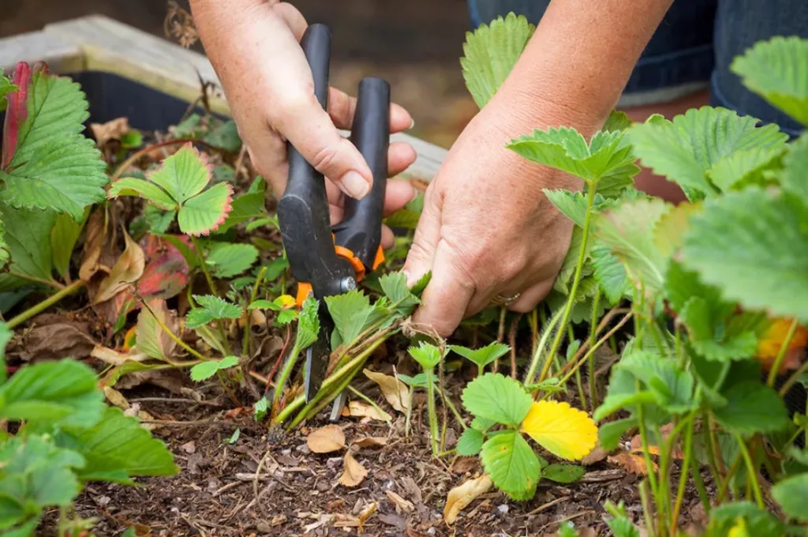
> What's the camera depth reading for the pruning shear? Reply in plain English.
The pruning shear appears at a camera distance of 0.658 m.
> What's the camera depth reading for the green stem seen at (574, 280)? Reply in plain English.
The green stem seen at (574, 280) appears at a camera distance of 0.627 m.
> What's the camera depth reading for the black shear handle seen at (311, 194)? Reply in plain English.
The black shear handle seen at (311, 194) appears at a camera distance of 0.671 m.
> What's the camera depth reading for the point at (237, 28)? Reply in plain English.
The point at (237, 28) appears at a camera distance of 0.727 m.
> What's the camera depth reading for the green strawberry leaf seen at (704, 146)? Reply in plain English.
The green strawberry leaf seen at (704, 146) appears at a camera distance of 0.551 m.
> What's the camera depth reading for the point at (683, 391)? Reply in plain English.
The point at (683, 391) appears at a camera distance of 0.483 m.
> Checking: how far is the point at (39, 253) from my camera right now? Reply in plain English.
The camera sees the point at (39, 253) at a depth of 0.745 m.
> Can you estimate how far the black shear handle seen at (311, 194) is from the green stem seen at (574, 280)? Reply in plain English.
The black shear handle seen at (311, 194) lies at a distance from the green stem seen at (574, 280) of about 0.146 m.
